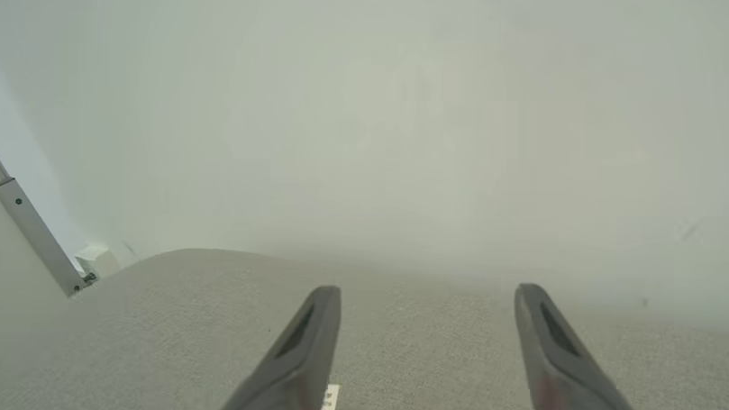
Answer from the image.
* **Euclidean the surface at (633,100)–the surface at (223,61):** 41.5 centimeters
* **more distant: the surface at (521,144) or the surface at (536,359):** the surface at (521,144)
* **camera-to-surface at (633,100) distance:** 32.3 centimeters
